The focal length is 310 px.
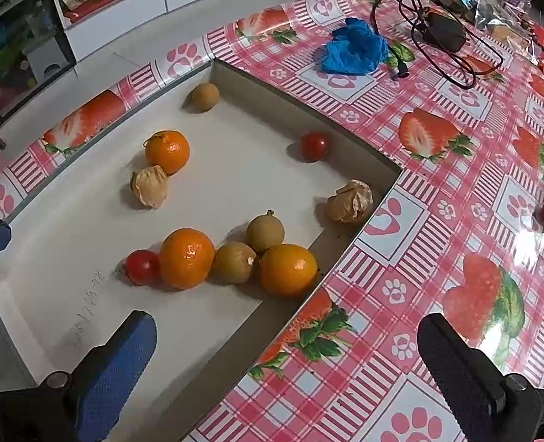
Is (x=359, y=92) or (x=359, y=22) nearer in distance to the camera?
(x=359, y=92)

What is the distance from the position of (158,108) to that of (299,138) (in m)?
0.13

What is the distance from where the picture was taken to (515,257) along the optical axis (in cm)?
22.1

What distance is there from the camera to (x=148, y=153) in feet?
0.74

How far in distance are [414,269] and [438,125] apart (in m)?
0.17

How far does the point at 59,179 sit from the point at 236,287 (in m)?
0.17

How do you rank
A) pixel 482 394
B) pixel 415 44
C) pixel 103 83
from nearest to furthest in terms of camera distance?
pixel 482 394 < pixel 415 44 < pixel 103 83

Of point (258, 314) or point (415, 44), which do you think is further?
point (415, 44)

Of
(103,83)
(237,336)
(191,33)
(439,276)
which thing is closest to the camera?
(237,336)

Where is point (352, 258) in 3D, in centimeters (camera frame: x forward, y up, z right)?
(22.0, -2.7, 5.7)

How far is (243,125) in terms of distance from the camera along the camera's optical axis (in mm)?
273

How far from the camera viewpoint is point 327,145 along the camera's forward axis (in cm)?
24.7

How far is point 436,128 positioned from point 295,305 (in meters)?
0.24

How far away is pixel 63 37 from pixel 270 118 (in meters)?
1.37

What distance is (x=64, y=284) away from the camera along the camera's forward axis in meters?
0.20

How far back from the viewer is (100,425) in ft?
0.21

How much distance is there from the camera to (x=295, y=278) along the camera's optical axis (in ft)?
0.58

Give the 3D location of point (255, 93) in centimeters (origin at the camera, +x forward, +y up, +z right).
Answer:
(26.8, 11.5, -1.6)

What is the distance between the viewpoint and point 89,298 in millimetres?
193

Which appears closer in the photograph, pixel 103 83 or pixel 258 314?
pixel 258 314

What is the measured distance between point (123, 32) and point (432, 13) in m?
1.43

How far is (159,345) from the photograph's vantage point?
7.19 inches

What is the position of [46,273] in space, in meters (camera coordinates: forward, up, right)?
(0.199, -0.040, -0.178)
